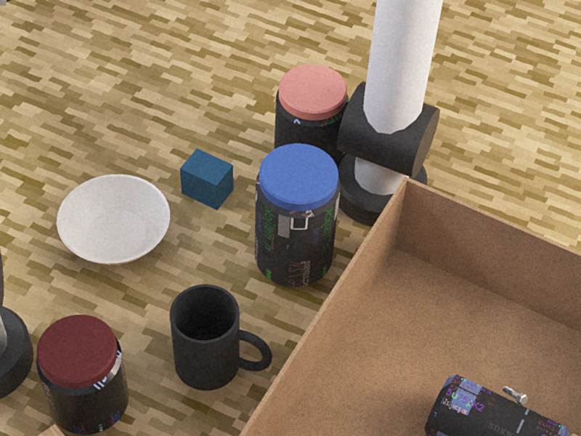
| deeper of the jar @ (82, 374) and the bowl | bowl |
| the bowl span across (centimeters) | 12.1 |
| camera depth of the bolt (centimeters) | 101.6 |
